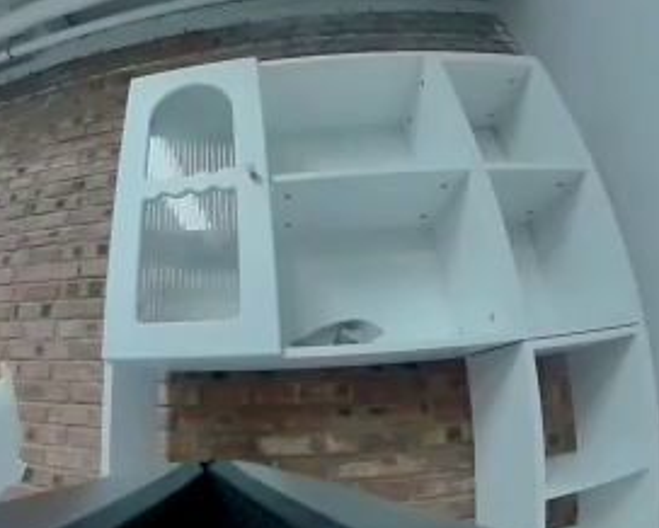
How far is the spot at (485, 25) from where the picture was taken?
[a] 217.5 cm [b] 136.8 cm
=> [b] 136.8 cm
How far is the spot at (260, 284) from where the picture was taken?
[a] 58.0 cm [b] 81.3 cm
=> [a] 58.0 cm
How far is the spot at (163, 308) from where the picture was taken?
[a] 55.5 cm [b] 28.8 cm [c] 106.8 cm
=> [a] 55.5 cm
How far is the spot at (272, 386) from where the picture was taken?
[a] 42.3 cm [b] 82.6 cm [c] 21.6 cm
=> [b] 82.6 cm
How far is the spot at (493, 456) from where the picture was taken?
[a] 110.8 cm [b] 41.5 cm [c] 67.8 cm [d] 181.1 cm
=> [c] 67.8 cm
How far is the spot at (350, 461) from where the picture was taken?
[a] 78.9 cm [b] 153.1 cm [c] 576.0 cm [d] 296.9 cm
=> [a] 78.9 cm
